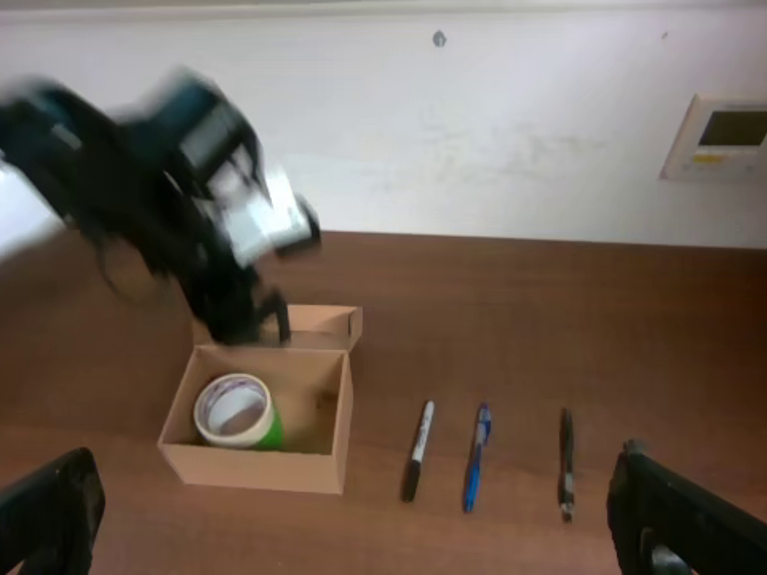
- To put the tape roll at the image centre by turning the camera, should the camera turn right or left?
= left
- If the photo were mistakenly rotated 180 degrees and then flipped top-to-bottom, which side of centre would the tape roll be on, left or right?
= right
